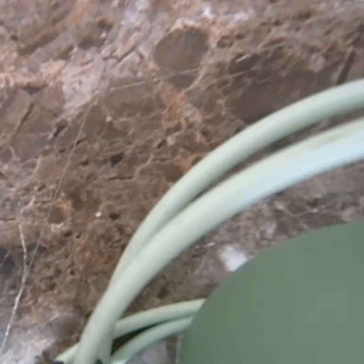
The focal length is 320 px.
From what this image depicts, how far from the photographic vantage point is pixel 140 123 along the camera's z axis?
3.99 inches

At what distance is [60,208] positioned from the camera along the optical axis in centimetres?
9.6

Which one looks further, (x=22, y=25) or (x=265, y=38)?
(x=265, y=38)

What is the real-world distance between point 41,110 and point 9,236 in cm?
4.0

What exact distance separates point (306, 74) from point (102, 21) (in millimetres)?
64

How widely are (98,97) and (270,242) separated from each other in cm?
6.9

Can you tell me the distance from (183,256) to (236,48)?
0.062m

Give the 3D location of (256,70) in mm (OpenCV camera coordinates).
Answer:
(20, -31, 110)

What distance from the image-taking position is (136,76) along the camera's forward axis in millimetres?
100

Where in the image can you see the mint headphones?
(332, 332)

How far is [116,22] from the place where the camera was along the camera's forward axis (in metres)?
0.098

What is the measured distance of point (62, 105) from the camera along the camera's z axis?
9.4cm

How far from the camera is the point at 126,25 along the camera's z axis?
9.9 cm

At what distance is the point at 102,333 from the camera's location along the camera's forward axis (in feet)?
0.247

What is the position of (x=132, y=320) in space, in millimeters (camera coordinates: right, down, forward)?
(-16, 42, 102)

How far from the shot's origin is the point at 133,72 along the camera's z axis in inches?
3.93
